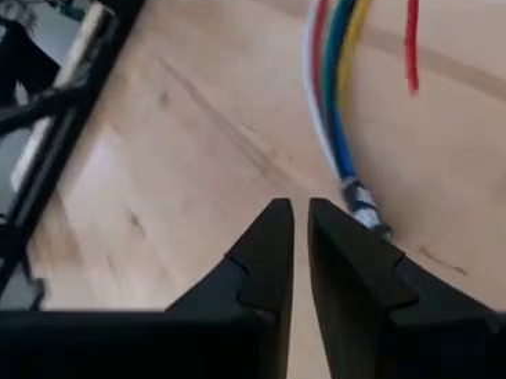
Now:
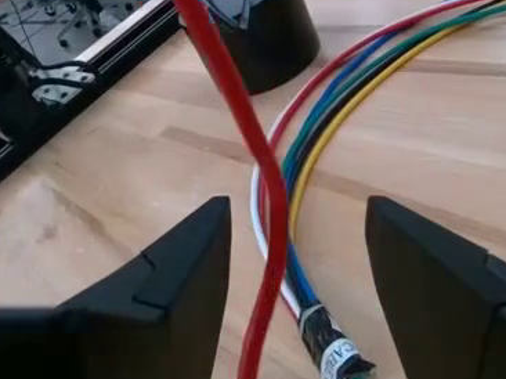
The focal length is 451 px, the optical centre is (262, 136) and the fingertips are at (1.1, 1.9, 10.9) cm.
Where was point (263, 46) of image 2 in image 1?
out of view
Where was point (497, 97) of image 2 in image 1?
out of view
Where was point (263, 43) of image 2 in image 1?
out of view
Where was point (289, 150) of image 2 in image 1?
[339, 0]
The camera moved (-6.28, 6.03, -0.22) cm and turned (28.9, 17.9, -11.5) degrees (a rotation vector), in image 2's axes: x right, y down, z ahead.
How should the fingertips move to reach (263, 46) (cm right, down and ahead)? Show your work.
Match in image 1: out of view, so can't triangulate
Depth by eye ~ 35.9 cm
Right of the camera = (x - centre x) * depth / focal length = (263 - 262) * 35.9 / 451 = 0.1 cm
Down from the camera = (y - centre y) * depth / focal length = (46 - 136) * 35.9 / 451 = -7.2 cm
Offset = (right, down, depth) - fingertips = (0.1, -7.2, 35.9) - (1.1, 1.9, 10.9) = (-1.0, -9.1, 25.0) cm
Would the fingertips close on that exact spot? no
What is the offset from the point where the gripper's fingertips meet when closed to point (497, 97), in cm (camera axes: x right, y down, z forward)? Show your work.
Match in image 1: out of view, so can't triangulate
Depth by eye ~ 27.0 cm
Right of the camera = (x - centre x) * depth / focal length = (497 - 262) * 27.0 / 451 = 14.1 cm
Down from the camera = (y - centre y) * depth / focal length = (97 - 136) * 27.0 / 451 = -2.3 cm
Offset = (right, down, depth) - fingertips = (14.1, -2.3, 27.0) - (1.1, 1.9, 10.9) = (13.0, -4.2, 16.1) cm
Would the fingertips close on that exact spot? no
